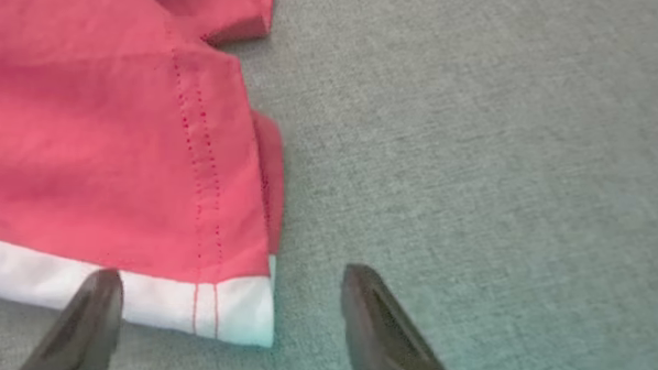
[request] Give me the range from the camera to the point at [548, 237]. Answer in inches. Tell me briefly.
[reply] Around 5.7 in.
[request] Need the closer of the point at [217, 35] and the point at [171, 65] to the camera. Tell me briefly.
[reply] Should be the point at [171, 65].
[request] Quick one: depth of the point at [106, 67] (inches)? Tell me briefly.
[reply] Roughly 5.5 in.
